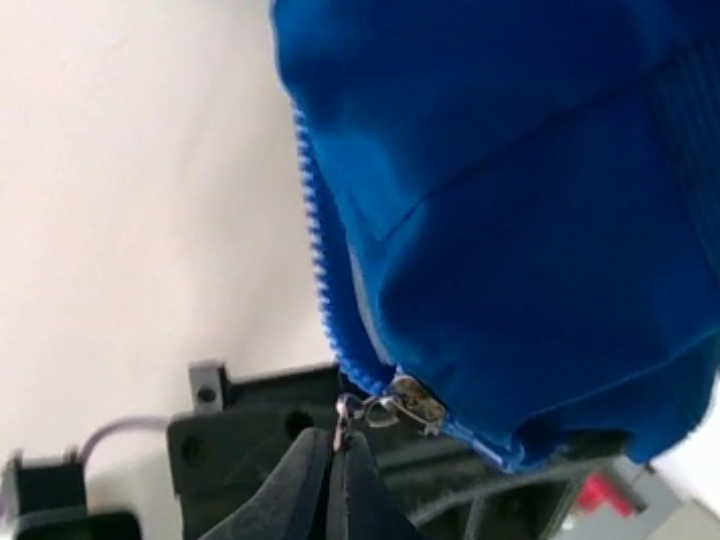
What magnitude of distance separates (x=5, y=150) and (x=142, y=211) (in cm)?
12.1

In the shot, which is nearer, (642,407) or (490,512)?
(642,407)

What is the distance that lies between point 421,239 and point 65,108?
0.614m

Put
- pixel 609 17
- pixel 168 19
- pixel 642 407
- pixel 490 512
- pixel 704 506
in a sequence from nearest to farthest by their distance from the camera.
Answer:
pixel 609 17 → pixel 642 407 → pixel 490 512 → pixel 168 19 → pixel 704 506

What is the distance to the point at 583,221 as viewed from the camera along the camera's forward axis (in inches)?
5.18

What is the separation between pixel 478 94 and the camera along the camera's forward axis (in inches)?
5.16

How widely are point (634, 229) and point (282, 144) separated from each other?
61.7cm

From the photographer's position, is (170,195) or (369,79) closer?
(369,79)

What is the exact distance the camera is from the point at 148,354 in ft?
2.437

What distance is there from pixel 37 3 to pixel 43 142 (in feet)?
0.360

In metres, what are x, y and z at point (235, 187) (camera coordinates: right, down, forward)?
(-0.112, -0.074, 0.727)

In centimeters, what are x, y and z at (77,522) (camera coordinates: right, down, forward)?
(-8.3, 7.4, 22.7)

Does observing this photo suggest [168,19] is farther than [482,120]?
Yes

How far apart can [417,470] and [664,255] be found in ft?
0.258

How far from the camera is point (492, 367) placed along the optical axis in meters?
0.142

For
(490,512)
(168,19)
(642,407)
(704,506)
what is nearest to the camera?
(642,407)

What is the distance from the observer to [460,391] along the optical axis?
14.6 centimetres

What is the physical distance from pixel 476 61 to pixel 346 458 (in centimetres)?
6.7

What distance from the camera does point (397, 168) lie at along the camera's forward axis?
0.137 m

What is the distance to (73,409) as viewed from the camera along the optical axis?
738 millimetres

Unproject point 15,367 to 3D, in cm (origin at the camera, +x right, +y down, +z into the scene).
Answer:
(-31.4, 8.8, 71.6)

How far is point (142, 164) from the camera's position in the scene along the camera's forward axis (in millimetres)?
704

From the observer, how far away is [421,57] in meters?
0.134
